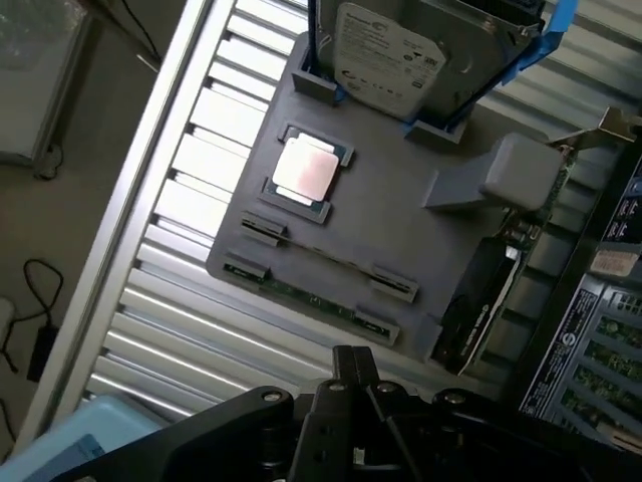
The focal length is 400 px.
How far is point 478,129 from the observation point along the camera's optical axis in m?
0.311

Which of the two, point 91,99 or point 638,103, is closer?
point 638,103

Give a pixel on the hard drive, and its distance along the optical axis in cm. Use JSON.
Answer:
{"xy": [391, 51], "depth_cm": 21.5}

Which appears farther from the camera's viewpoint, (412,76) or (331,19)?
(412,76)

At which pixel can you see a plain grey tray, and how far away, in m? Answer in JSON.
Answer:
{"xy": [401, 242], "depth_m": 0.316}

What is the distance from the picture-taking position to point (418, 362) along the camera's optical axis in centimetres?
32.9

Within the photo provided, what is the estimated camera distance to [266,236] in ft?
0.967

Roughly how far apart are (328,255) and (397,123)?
11.8 cm

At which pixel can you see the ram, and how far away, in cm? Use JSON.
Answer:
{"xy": [302, 293], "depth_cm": 31.8}

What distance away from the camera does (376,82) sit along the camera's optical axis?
260mm

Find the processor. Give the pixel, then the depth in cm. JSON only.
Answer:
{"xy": [306, 169], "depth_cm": 29.9}

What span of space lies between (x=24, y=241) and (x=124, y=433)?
3.929 feet

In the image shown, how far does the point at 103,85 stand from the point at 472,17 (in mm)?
1284

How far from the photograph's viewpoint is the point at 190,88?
320 millimetres

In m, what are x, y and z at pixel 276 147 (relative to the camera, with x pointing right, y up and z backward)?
(-0.035, 0.078, -0.314)

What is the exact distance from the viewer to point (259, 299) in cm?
32.7

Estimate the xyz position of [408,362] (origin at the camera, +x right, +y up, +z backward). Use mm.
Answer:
(74, -97, -330)

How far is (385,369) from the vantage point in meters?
0.330

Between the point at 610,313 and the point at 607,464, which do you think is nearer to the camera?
the point at 607,464

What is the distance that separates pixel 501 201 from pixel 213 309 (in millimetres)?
239

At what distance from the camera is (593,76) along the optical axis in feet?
1.035
